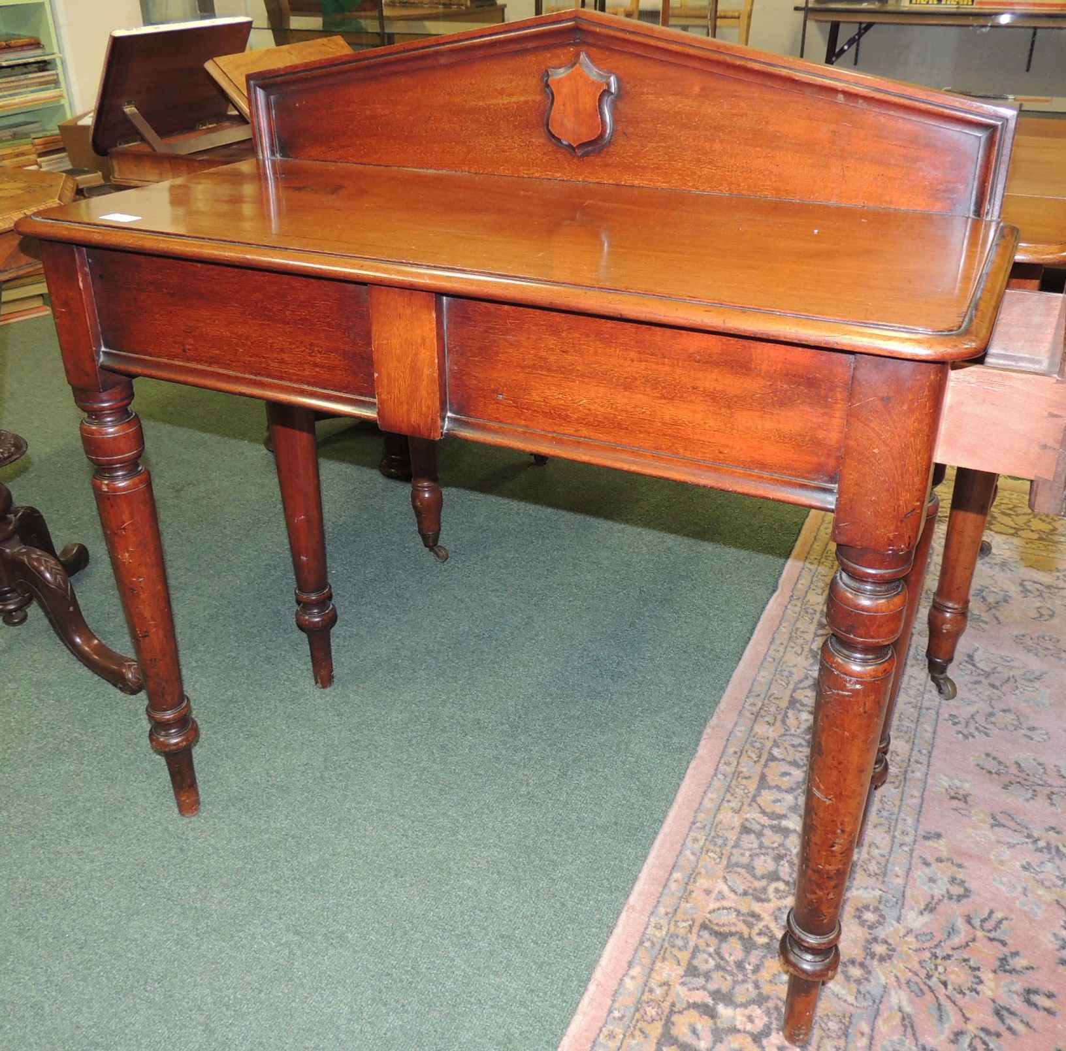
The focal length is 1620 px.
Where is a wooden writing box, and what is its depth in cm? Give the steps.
Position in the image: (170, 101)
Edge pixels: (133, 185), (206, 20)
Span in the image = sqrt((206 - 133)^2 + (185 - 20)^2) = 180 px
True span: about 31.8 cm
Depth = focal length * true span / span in the image = 1620 * 31.8 / 180 = 286.2 cm
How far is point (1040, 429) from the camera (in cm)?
132.4
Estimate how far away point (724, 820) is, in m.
1.97
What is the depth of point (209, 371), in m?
1.65
